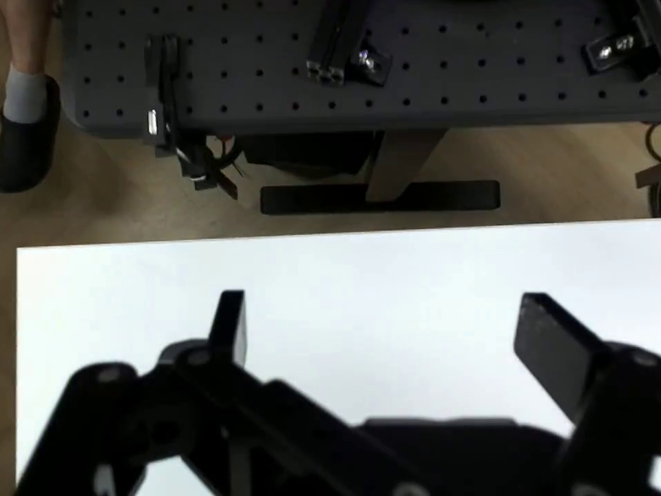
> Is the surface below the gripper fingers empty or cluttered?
The surface below the fingers is empty.
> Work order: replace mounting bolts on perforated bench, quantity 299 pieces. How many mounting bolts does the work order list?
299 pieces
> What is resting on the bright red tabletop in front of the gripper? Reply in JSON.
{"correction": "The tabletop in front of the gripper is white, not red.", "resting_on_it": "nothing visible"}
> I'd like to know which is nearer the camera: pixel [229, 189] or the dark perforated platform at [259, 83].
the dark perforated platform at [259, 83]
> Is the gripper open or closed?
It is open.
